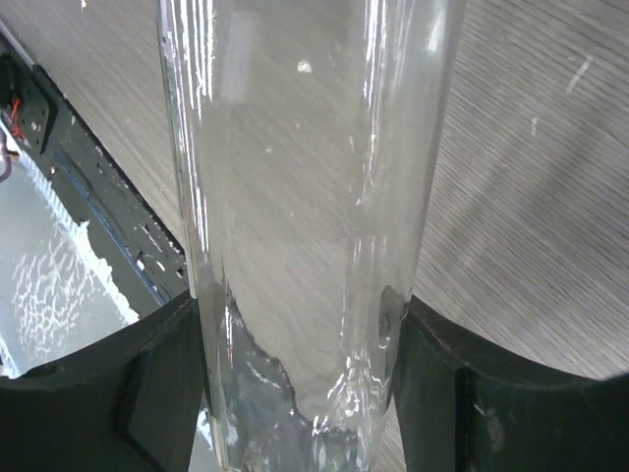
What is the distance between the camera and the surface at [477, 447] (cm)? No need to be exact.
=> 7 centimetres
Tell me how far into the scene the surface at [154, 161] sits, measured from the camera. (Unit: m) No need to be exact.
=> 0.38 metres
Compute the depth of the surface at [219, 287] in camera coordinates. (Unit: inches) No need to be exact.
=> 4 inches
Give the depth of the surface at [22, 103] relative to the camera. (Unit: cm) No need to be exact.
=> 49 centimetres
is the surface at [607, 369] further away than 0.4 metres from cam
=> no
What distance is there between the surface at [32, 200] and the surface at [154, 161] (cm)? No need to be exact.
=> 27 centimetres
